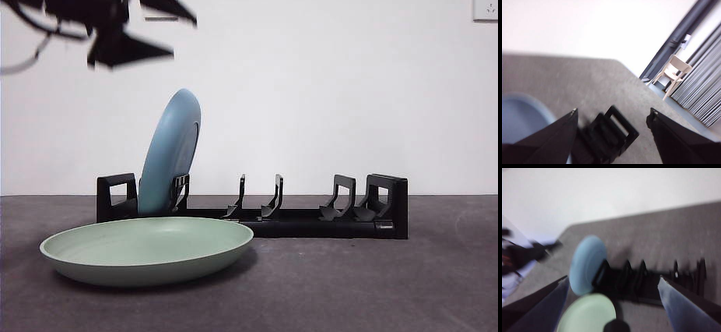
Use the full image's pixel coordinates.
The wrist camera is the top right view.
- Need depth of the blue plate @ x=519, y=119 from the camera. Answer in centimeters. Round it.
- 23 cm
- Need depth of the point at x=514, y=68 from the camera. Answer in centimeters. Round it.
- 51 cm
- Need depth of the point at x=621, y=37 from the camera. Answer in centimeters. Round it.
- 94 cm
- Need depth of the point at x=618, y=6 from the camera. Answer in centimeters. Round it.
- 76 cm
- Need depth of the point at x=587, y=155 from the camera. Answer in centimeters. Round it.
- 39 cm
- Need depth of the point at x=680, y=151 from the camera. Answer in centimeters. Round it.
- 8 cm
